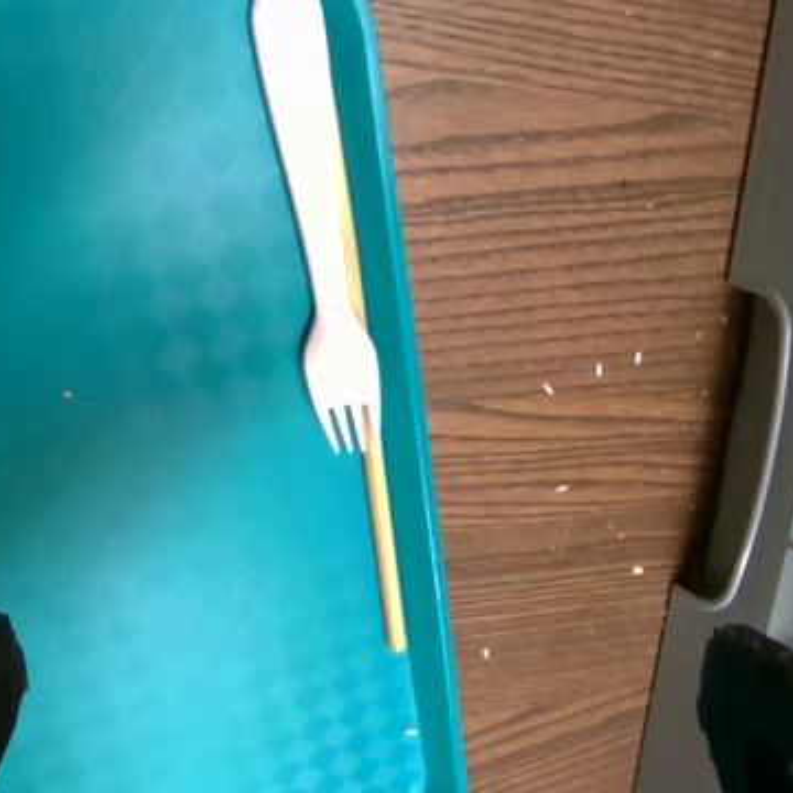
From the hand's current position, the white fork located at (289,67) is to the left.
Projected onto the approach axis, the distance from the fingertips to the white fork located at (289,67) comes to 17.0 cm.
